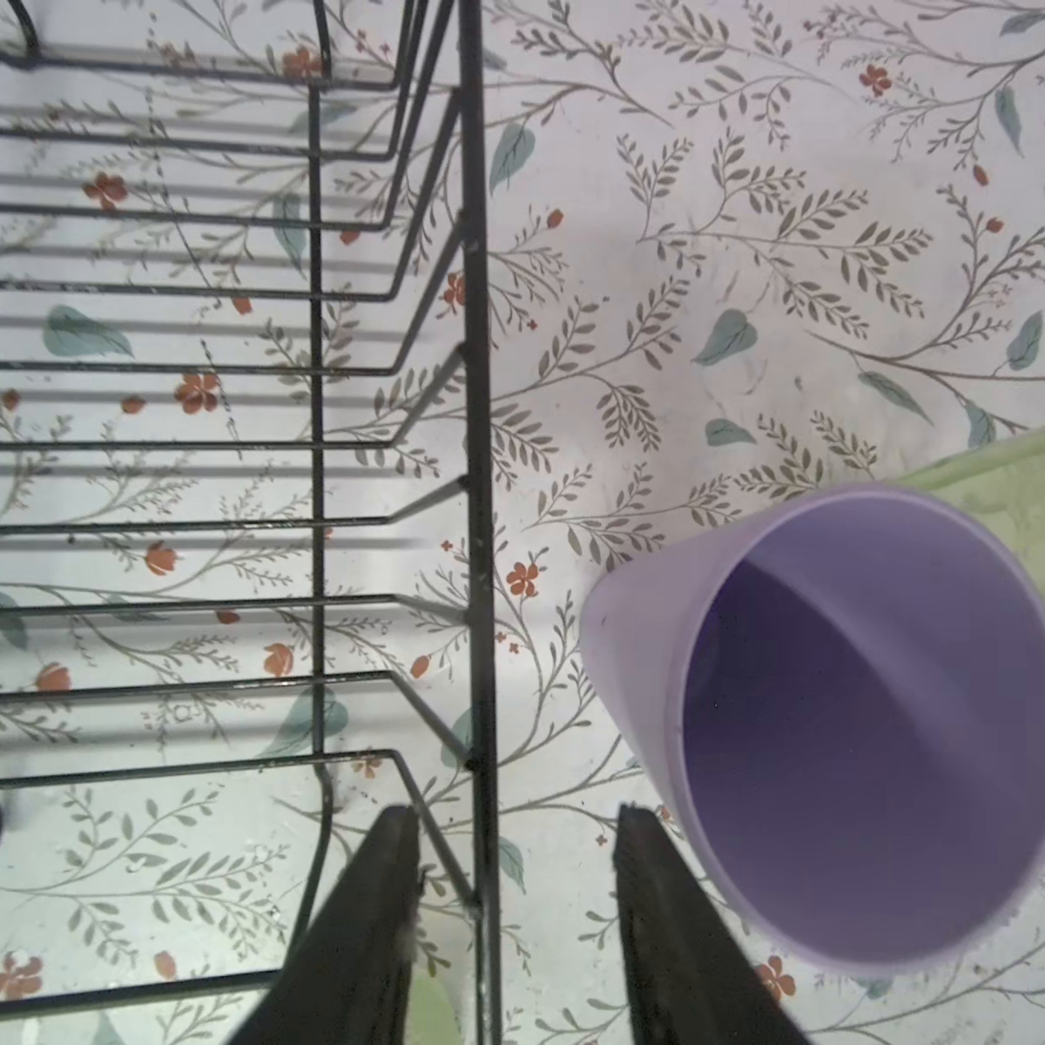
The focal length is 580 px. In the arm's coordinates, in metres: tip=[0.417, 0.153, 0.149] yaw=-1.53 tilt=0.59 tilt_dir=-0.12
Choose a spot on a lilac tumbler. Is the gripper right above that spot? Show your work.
Lilac tumbler: pixel (865, 724)
Where the gripper would land: (474, 687)
Offset right in the picture ≈ 0.107 m
Offset up in the picture ≈ 0.001 m
Picture right, in the arm's axes = (cos(yaw), sin(yaw)) = (cos(-1.53), sin(-1.53)) = (0.041, -0.999)
Picture up, in the arm's axes = (-sin(yaw), cos(yaw)) = (0.999, 0.041)
Move = offset right × picture right + offset up × picture up = 0.107 × (0.041, -0.999) + 0.001 × (0.999, 0.041) = (0.005, -0.107) m
Goal = tip + move = (0.417, 0.153) + (0.005, -0.107) = (0.422, 0.046) m
Distance to move = √(0.005² + (-0.107)²) = 0.107 m
Lined up (within 0.02 m)? 0.107 ≥ 0.02, so no
